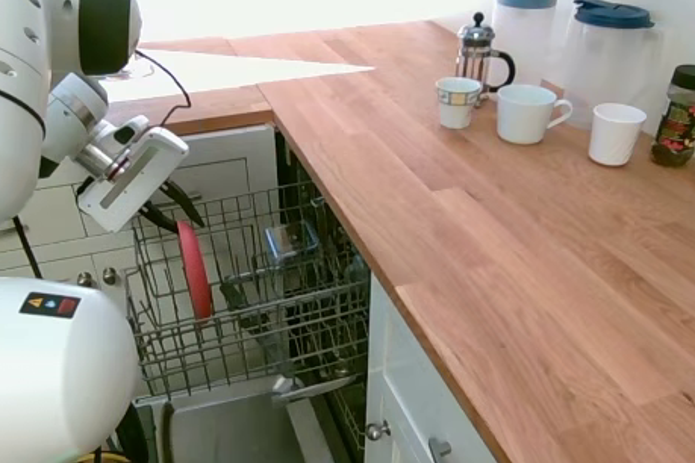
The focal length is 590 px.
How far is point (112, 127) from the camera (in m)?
0.957
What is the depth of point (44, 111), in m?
0.818
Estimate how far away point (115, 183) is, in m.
0.979
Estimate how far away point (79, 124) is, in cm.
84.9
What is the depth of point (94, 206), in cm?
98.8
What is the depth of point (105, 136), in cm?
93.3
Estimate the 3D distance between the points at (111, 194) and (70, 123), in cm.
17.5
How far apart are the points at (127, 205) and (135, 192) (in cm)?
2.6
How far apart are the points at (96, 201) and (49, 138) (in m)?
0.184
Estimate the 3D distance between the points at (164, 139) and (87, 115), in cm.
13.0
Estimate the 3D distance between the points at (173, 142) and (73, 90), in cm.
17.2
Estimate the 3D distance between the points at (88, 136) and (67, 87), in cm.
10.8
